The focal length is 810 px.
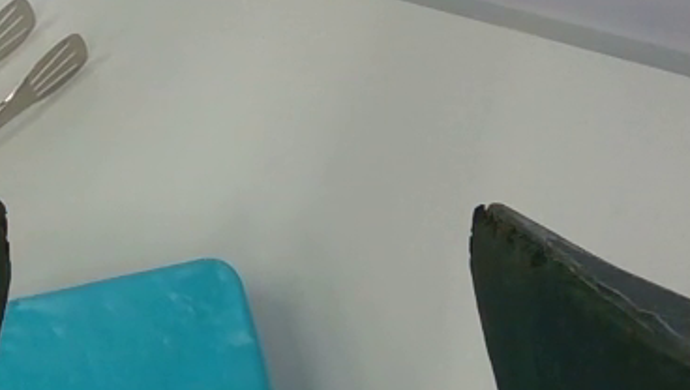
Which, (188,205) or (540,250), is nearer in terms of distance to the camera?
(540,250)

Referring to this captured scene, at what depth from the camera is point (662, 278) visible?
56.9cm

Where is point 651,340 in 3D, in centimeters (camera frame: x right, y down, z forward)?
(3.1, 1.5, 8.9)

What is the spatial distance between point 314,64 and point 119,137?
162 mm

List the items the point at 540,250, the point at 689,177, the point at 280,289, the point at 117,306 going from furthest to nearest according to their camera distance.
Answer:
the point at 689,177 → the point at 280,289 → the point at 117,306 → the point at 540,250

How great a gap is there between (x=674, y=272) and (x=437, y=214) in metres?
0.157

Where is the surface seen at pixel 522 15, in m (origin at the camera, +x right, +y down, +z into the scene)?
(0.144, -0.149, 0.682)

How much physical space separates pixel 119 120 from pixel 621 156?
37.0 centimetres

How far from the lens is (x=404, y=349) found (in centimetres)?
53.2

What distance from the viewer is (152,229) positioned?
1.829 feet

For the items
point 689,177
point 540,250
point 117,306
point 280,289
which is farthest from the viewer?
point 689,177

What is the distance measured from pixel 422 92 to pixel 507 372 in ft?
1.658

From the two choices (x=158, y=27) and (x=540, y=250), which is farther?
(x=158, y=27)

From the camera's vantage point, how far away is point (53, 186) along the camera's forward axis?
0.568 metres

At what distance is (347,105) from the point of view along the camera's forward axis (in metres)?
0.616

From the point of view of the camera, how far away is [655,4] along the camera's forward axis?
64.6 centimetres

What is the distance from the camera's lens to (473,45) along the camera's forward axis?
2.137 feet

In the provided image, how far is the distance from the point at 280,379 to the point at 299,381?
0.012m

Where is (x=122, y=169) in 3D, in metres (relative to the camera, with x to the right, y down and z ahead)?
(-0.163, -0.018, 0.578)

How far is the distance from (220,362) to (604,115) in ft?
1.145

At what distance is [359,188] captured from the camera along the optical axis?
0.585m

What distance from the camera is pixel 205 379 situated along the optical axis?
450 millimetres
